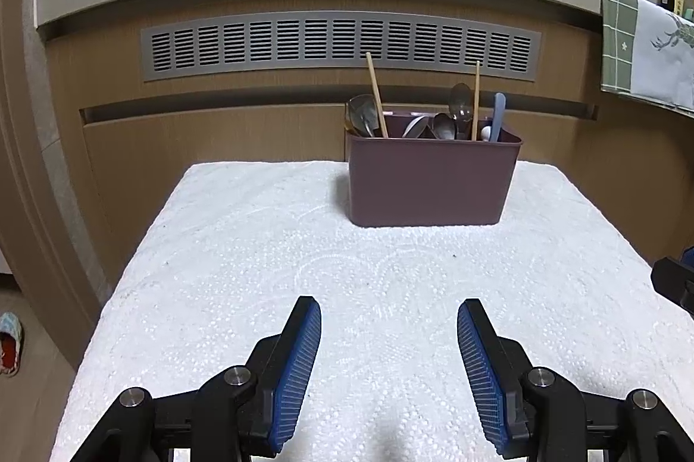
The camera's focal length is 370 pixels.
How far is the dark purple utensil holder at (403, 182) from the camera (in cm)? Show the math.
Real span: about 17.8 cm
Opposite edges: (349, 170), (513, 170)
Apparent span = 513 - 349 = 164 px
Depth = focal length * real span / apparent span = 370 * 17.8 / 164 = 40.2 cm
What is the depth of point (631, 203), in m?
0.682
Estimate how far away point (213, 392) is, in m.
0.069
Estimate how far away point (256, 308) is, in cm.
28.7
